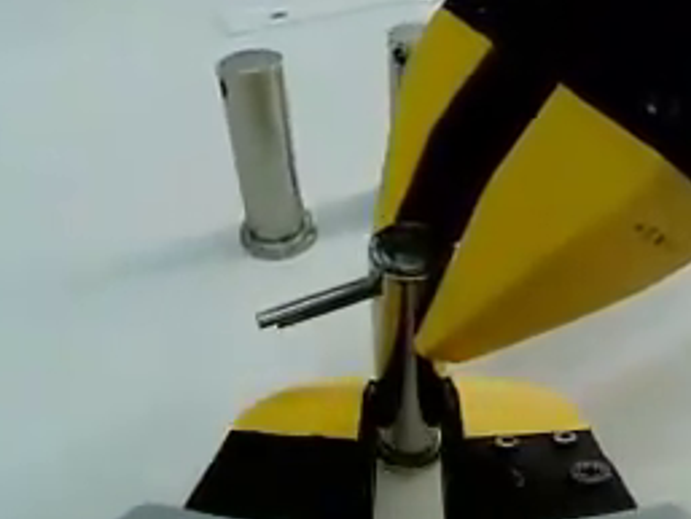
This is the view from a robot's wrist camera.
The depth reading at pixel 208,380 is 15.3 centimetres.
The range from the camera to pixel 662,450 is 12.3 centimetres.
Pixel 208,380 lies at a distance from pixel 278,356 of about 2.1 centimetres.
